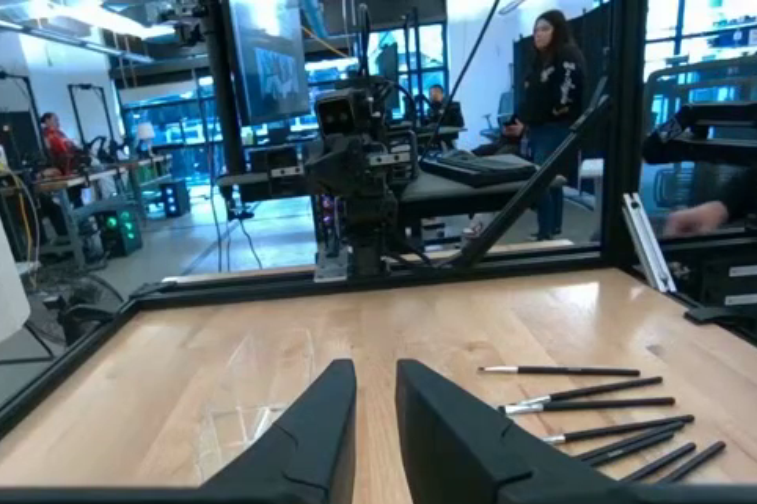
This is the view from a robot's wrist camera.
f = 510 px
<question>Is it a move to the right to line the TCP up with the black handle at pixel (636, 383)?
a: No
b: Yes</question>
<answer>b</answer>
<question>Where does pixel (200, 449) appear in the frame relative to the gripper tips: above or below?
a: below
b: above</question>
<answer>a</answer>
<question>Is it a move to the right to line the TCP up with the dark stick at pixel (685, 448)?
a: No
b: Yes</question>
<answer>b</answer>
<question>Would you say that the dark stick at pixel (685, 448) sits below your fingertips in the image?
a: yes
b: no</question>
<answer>a</answer>
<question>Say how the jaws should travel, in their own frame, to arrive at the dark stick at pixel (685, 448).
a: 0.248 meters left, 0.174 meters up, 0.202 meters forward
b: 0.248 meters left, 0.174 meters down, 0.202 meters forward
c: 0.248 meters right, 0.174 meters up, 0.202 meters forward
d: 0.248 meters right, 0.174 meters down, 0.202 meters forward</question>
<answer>d</answer>
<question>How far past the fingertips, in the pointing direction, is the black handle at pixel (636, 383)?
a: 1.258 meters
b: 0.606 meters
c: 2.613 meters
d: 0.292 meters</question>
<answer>d</answer>
